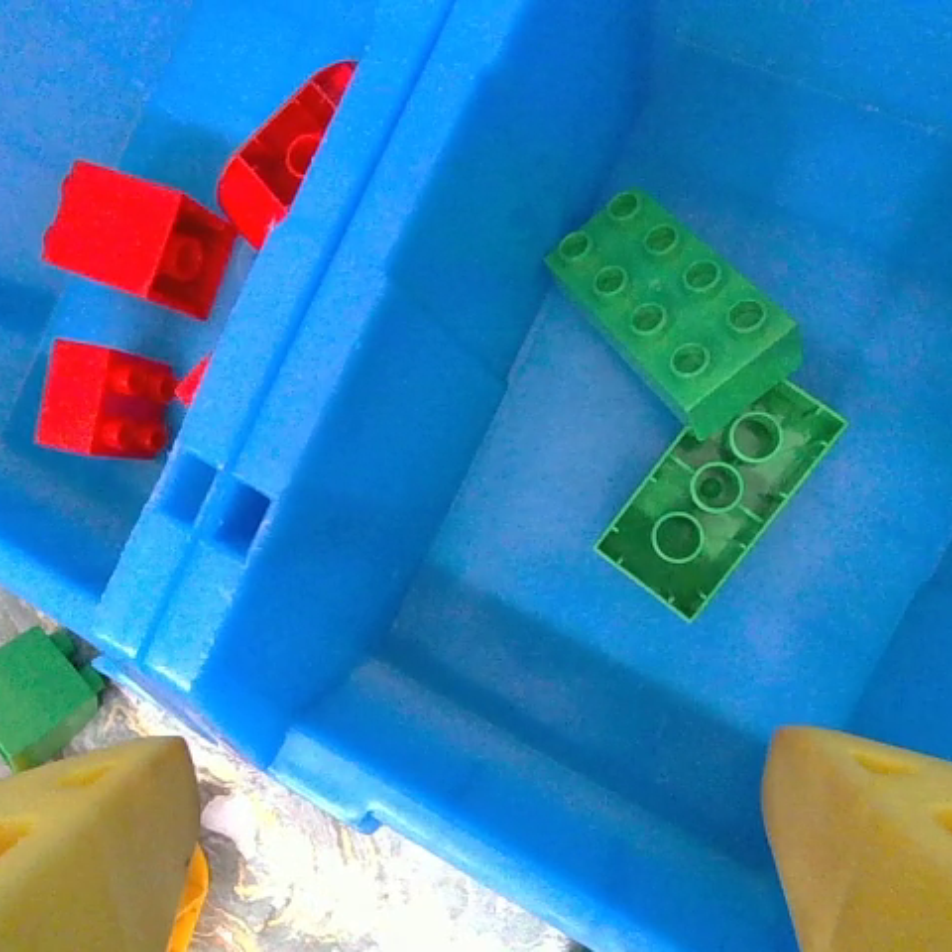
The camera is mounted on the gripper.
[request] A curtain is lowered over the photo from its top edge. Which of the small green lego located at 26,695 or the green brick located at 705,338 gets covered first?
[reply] The green brick
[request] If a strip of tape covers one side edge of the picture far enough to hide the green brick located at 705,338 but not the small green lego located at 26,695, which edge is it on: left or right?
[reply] Right
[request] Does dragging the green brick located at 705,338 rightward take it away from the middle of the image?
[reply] Yes
